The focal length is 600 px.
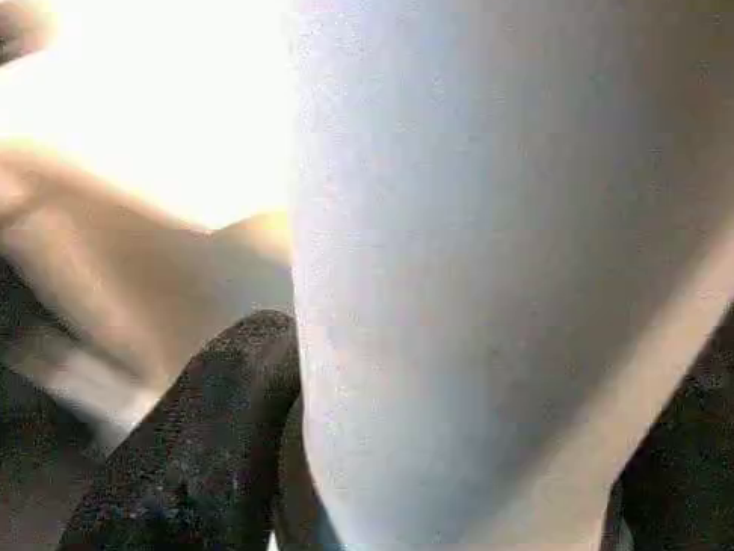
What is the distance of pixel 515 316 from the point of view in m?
0.05

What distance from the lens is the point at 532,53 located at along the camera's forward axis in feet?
0.13

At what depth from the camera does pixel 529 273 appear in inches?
1.86

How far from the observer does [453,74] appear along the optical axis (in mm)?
41

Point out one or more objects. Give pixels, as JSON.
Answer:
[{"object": "tube", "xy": [517, 216]}]

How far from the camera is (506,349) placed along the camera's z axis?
0.168ft

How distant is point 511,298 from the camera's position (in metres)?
0.05

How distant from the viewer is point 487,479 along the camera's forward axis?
0.06 meters
